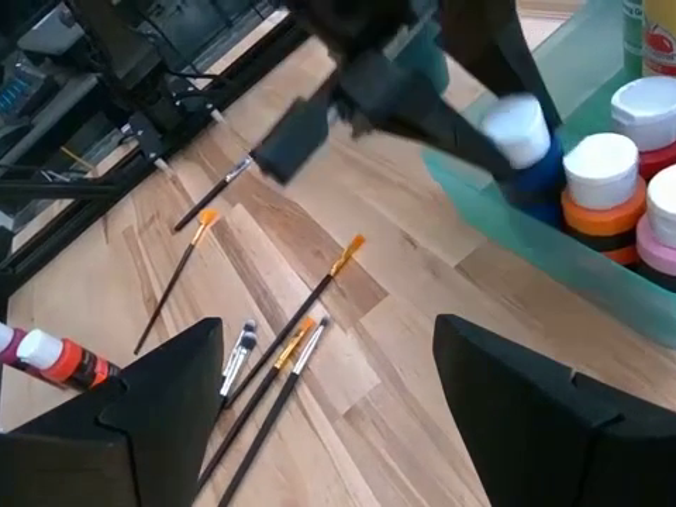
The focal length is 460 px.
| the white cap seen at [514, 126] lateral position vs fingertips | Right by 0.089 m |
| fingertip advance needed to reach the white cap seen at [514, 126] | 0.115 m |
